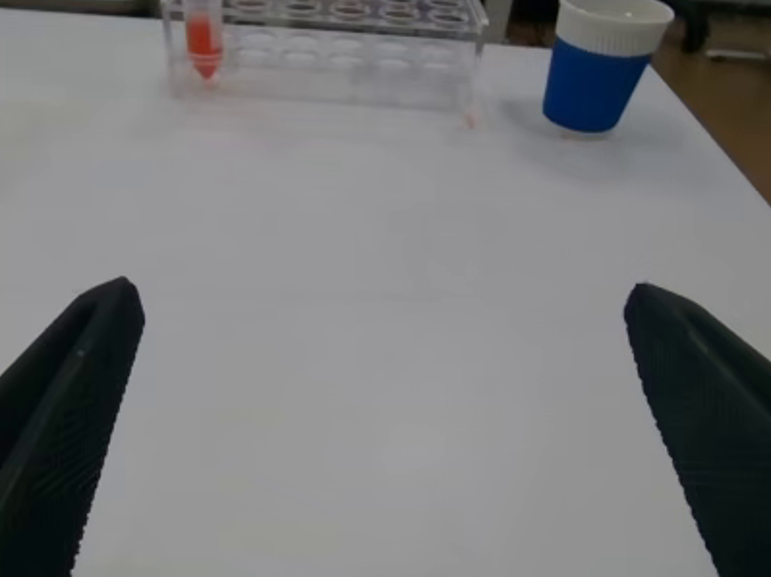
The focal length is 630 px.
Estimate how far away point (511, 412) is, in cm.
29.2
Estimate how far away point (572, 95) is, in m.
0.470
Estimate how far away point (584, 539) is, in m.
0.248
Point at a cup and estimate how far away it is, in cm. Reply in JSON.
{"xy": [615, 22], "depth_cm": 41.8}
